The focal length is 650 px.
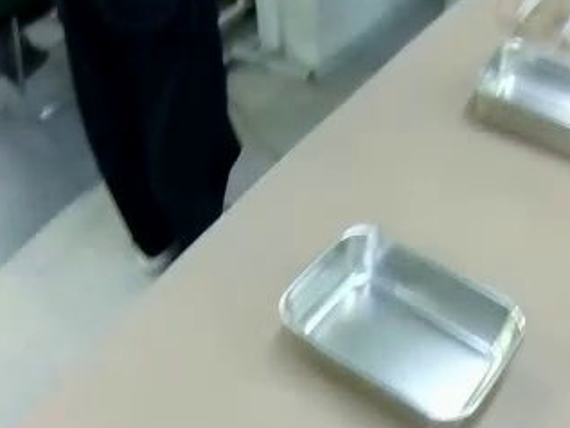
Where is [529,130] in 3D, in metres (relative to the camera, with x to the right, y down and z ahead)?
(0.286, -0.103, 0.732)

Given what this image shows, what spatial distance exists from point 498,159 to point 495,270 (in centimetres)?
17.0

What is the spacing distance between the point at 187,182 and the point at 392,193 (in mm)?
855

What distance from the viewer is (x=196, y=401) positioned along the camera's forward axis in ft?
1.764

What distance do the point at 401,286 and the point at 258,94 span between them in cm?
190.7

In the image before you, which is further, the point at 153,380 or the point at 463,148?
the point at 463,148

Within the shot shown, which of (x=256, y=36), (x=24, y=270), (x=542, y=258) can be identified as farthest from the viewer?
(x=256, y=36)

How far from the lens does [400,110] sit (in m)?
0.801

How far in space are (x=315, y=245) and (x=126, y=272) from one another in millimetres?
1304

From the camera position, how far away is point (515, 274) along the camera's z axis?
0.611 metres

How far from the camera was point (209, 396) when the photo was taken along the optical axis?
0.541m

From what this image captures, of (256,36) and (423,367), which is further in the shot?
(256,36)

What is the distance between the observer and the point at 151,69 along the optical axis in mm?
1267

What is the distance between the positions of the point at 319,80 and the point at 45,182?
1.072m

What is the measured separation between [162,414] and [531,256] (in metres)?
0.387

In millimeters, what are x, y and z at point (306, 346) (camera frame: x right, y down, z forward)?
(19, 116, 570)

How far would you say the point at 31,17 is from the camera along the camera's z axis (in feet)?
6.898

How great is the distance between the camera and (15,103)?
2.544 m

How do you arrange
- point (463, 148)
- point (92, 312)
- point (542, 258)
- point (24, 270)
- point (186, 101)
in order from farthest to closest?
point (24, 270) > point (92, 312) > point (186, 101) > point (463, 148) > point (542, 258)

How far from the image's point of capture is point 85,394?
1.795ft

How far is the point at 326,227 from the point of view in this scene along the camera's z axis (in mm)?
670

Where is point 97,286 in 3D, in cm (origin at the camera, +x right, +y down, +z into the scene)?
(-54.0, 20.3, 182.8)

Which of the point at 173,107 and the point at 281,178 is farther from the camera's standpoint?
the point at 173,107
